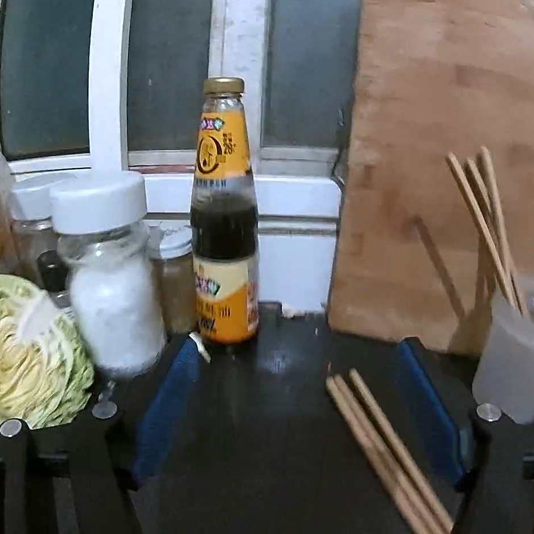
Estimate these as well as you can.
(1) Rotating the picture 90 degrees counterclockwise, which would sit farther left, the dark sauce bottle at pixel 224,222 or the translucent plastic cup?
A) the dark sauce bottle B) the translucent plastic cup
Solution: A
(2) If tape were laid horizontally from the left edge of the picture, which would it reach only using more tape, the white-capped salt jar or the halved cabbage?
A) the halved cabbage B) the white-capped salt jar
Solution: B
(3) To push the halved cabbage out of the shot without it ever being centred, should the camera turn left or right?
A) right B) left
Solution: A
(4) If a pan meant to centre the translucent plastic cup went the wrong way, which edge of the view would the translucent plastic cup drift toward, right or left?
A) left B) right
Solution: B
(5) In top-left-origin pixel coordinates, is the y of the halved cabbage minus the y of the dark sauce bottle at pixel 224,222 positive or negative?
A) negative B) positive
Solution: B
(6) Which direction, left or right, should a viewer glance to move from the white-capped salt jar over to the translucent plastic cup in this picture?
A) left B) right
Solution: B
